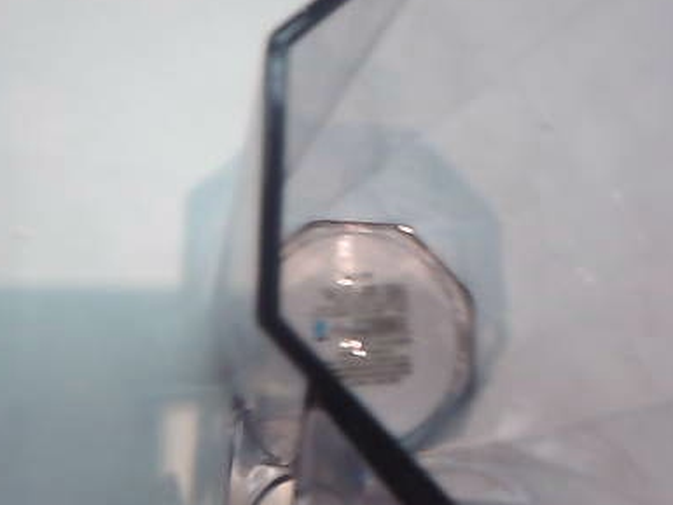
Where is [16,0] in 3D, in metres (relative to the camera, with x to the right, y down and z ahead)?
(-0.077, -0.061, 0.189)

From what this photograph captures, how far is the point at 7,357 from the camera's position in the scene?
6.61 inches

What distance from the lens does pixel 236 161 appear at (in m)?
0.192

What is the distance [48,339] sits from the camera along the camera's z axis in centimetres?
17.1

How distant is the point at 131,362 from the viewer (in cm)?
17.4

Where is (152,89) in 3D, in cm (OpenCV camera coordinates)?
(-4.5, -4.0, 19.2)

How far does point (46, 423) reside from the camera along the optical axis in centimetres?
16.6

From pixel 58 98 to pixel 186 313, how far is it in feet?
0.196

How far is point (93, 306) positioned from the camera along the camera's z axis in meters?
0.175

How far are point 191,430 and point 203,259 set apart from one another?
1.56 inches

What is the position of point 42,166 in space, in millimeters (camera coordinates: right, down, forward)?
(-68, -20, 180)

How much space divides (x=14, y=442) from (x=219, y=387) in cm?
4.5

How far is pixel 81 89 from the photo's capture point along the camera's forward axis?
18.7cm

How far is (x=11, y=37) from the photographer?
0.186 m

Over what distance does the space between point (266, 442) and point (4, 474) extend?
57 millimetres

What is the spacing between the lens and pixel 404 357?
0.622 ft
